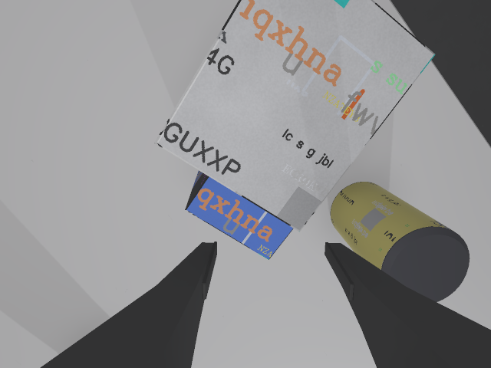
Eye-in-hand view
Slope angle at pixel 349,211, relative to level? 90°
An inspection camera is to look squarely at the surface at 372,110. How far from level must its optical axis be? 90°
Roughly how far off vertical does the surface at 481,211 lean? 90°
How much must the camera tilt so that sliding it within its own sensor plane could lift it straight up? 73°
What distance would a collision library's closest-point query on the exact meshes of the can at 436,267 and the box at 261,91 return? 10.1 cm
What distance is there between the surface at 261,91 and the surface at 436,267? 19.6 cm
